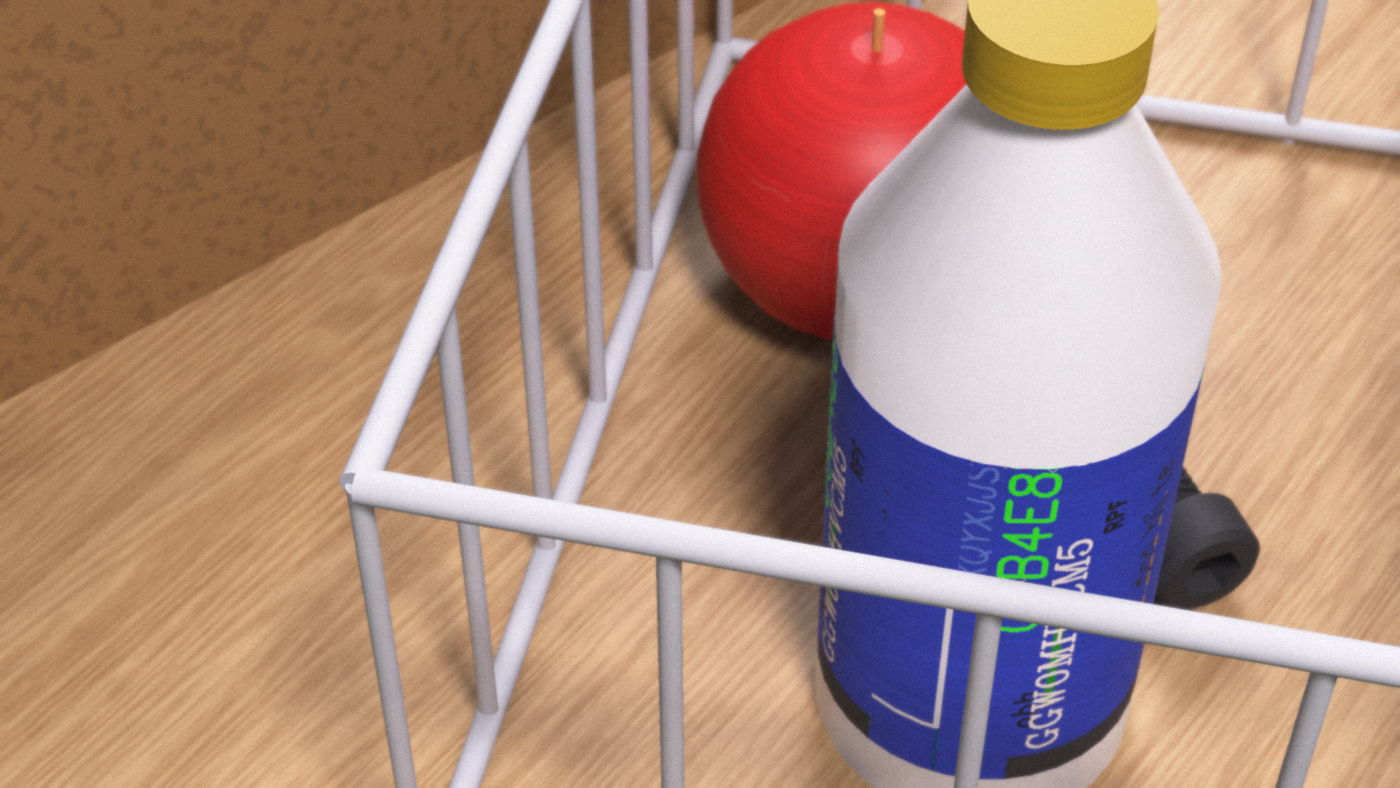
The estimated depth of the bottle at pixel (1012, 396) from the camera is 39.9 centimeters.
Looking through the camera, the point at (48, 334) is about 56.8 centimeters away.
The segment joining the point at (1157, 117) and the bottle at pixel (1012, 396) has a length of 25.7 centimeters.
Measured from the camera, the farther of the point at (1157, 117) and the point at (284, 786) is the point at (1157, 117).
